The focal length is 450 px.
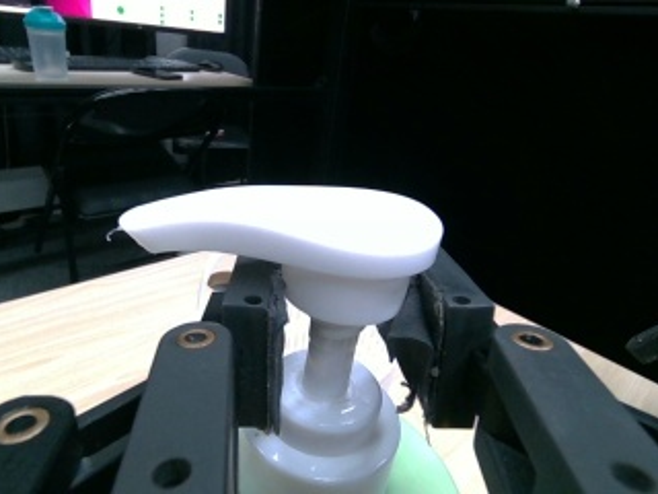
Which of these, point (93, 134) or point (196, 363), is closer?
point (196, 363)

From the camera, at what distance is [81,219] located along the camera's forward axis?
114.0 cm

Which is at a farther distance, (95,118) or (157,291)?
(95,118)

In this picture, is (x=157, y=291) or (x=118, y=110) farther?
(x=118, y=110)

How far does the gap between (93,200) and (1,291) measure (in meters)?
0.601

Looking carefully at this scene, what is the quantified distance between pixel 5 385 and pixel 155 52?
74.13 inches

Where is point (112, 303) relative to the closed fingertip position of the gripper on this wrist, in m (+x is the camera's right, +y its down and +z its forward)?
(-0.234, 0.054, 0.345)

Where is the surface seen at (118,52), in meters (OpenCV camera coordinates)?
(-0.871, -0.805, 1.771)

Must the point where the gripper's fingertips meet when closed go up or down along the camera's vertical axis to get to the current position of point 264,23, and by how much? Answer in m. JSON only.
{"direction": "up", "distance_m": 0.687}

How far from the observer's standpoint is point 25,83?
0.924 metres

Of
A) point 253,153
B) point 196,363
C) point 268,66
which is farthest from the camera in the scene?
point 253,153

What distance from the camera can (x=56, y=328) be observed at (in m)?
0.410

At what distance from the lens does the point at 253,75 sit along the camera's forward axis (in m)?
1.386

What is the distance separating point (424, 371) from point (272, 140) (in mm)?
1536

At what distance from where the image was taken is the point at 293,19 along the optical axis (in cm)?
138.7

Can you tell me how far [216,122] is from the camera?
1332mm

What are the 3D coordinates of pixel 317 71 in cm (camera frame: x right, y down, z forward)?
(-3.9, -58.8, 148.6)

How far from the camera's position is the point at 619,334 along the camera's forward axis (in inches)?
44.62

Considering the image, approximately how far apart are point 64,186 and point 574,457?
1.342m

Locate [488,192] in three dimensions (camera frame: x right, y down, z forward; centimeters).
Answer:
(44.6, -15.3, 128.6)

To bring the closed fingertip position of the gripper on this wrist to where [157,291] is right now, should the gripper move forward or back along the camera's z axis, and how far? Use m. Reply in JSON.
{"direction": "forward", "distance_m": 0.379}

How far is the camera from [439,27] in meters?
1.273

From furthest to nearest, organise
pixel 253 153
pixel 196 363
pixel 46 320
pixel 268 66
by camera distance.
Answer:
pixel 253 153, pixel 268 66, pixel 46 320, pixel 196 363

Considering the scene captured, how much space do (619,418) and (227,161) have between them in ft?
7.358

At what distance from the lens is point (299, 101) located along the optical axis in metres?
1.476

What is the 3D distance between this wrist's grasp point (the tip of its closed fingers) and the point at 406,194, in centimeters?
140.0

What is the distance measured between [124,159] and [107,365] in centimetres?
118.4
